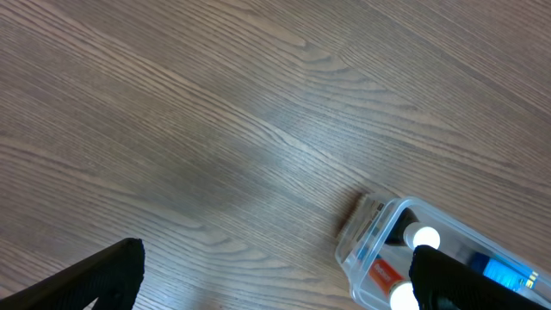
Input: does the gripper need to shift right to line up with the container at (362, 246)
(Y/N)
Output: Y
Input: if the hand moves 9 cm straight ahead, does it still fall short of the container at (362, 246)
(Y/N)
Output: Y
